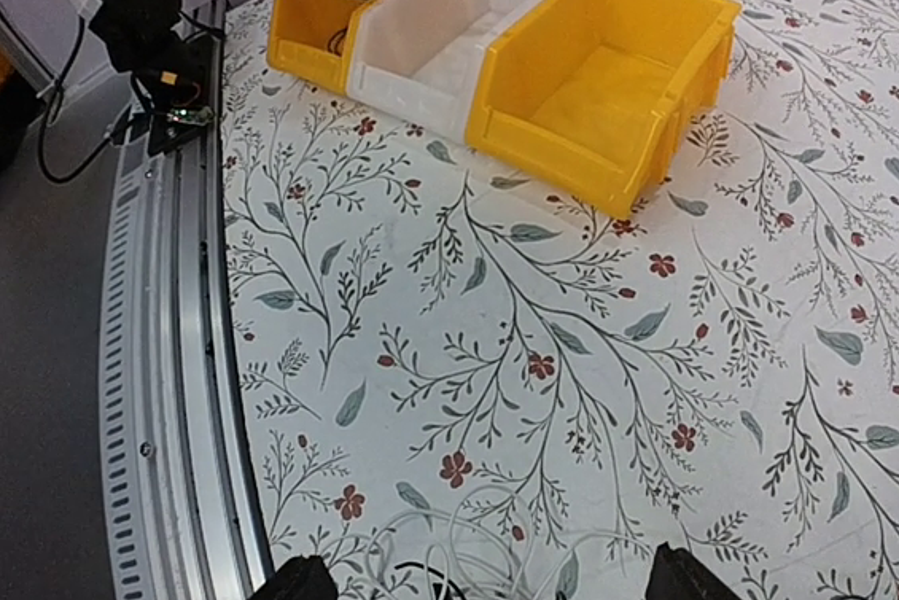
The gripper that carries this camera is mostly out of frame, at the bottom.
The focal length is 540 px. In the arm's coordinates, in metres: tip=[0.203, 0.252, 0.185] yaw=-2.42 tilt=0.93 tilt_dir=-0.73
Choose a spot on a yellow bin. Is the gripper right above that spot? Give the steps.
Yellow bin: at (592, 86)
Where the gripper would land: (545, 571)
Gap right in the picture ≈ 0.061 m
Gap up in the picture ≈ 0.328 m
Picture right, in the arm's axes = (cos(yaw), sin(yaw)) = (cos(-2.42), sin(-2.42)) = (-0.751, -0.661)
Picture up, in the arm's axes = (-sin(yaw), cos(yaw)) = (0.661, -0.751)
Move = gap right × picture right + gap up × picture up = 0.061 × (-0.751, -0.661) + 0.328 × (0.661, -0.751) = (0.171, -0.287) m
Target = tip + move = (0.203, 0.252) + (0.171, -0.287) = (0.374, -0.035) m
Length of the move = √(0.171² + (-0.287)²) = 0.334 m
Lined up (within 0.02 m)? 0.334 ≥ 0.02, so no
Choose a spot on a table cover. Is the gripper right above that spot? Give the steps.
Table cover: at (734, 373)
Where the gripper would land: (545, 571)
Gap right in the picture ≈ 0.111 m
Gap up in the picture ≈ 0.096 m
Picture right, in the arm's axes = (cos(yaw), sin(yaw)) = (cos(-2.42), sin(-2.42)) = (-0.751, -0.661)
Picture up, in the arm's axes = (-sin(yaw), cos(yaw)) = (0.661, -0.751)
Move = gap right × picture right + gap up × picture up = 0.111 × (-0.751, -0.661) + 0.096 × (0.661, -0.751) = (-0.020, -0.145) m
Target = tip + move = (0.203, 0.252) + (-0.020, -0.145) = (0.183, 0.107) m
Length of the move = √((-0.020)² + (-0.145)²) = 0.146 m
Lined up (within 0.02 m)? 0.146 ≥ 0.02, so no
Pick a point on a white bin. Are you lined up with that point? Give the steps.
White bin: at (422, 42)
Where the gripper would land: (545, 571)
Gap right in the picture ≈ -0.070 m
Gap up in the picture ≈ 0.392 m
Picture right, in the arm's axes = (cos(yaw), sin(yaw)) = (cos(-2.42), sin(-2.42)) = (-0.751, -0.661)
Picture up, in the arm's axes = (-sin(yaw), cos(yaw)) = (0.661, -0.751)
Move = gap right × picture right + gap up × picture up = -0.070 × (-0.751, -0.661) + 0.392 × (0.661, -0.751) = (0.312, -0.248) m
Target = tip + move = (0.203, 0.252) + (0.312, -0.248) = (0.515, 0.004) m
Length of the move = √(0.312² + (-0.248)²) = 0.399 m
Lined up (within 0.02 m)? 0.399 ≥ 0.02, so no
